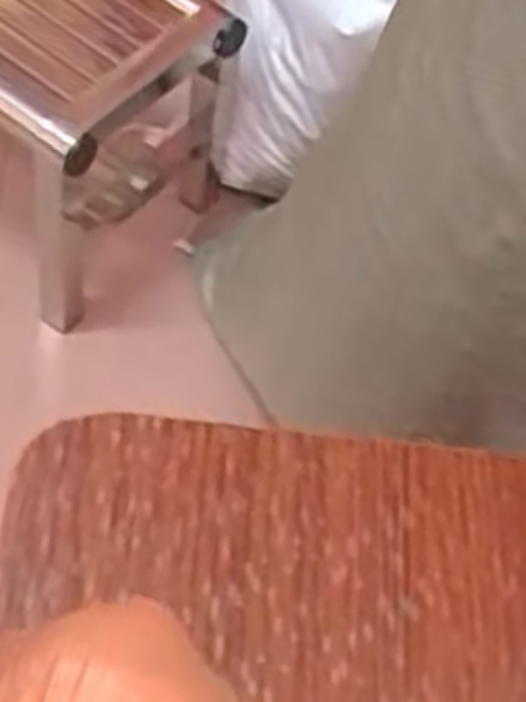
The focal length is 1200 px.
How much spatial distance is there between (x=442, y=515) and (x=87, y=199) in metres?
0.697

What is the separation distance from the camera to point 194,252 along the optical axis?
102.9cm

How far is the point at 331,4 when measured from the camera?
86.7 centimetres

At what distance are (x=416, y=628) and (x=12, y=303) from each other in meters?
0.724

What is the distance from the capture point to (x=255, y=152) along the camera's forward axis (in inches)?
39.15

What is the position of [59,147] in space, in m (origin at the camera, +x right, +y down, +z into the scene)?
(-0.136, -0.136, 0.818)

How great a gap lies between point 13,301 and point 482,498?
0.709 metres

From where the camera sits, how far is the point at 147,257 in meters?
1.026

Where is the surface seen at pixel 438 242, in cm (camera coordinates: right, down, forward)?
(8.9, -5.4, 61.2)

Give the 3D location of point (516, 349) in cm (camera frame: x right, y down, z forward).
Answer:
(13.0, 0.0, 61.5)

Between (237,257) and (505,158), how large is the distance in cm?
45.8

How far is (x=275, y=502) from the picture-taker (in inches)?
12.44

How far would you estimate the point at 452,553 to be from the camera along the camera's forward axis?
0.312 m

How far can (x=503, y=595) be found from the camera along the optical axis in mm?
306

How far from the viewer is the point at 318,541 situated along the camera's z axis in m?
0.310

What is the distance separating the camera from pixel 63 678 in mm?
162

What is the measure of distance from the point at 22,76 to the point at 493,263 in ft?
1.355

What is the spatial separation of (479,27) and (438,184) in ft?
0.254
